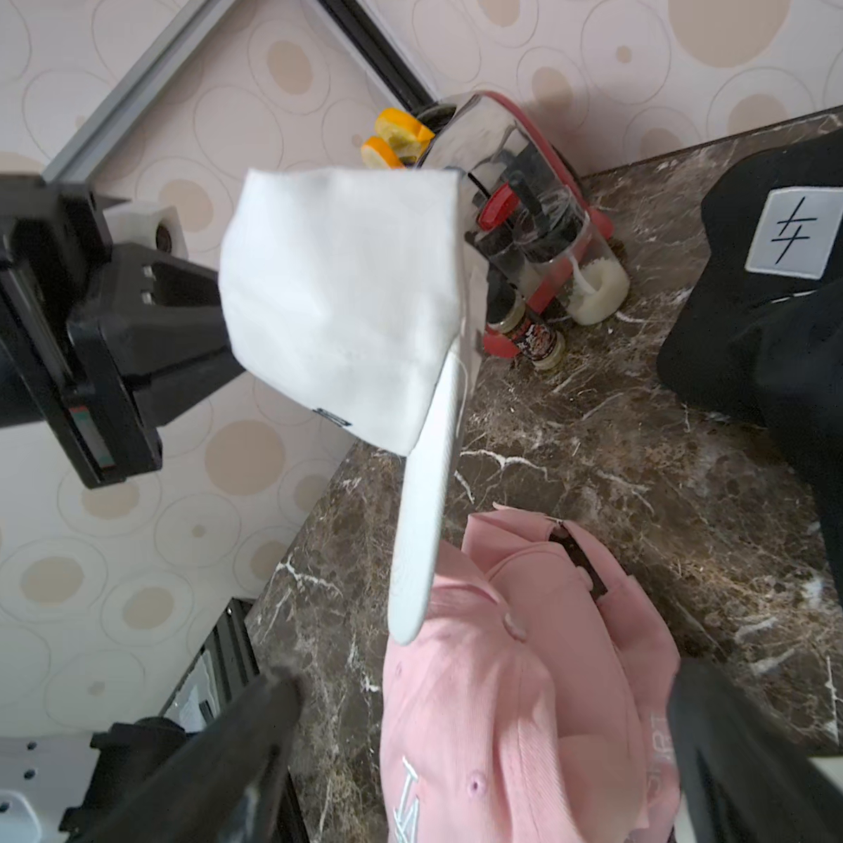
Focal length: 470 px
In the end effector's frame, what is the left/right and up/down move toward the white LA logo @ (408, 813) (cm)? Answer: left by 3.7cm, down by 15.7cm
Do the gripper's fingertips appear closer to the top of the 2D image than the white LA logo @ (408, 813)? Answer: yes
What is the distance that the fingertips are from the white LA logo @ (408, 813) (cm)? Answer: 17.0cm
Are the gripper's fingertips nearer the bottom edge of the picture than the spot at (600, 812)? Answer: no
